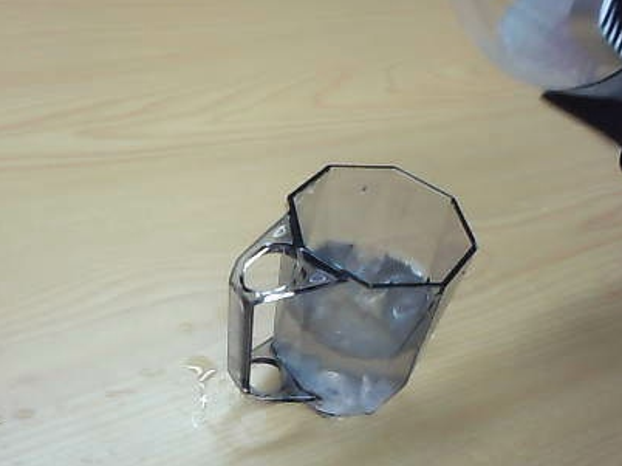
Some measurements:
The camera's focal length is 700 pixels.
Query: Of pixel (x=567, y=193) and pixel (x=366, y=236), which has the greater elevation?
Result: Pixel (x=366, y=236).
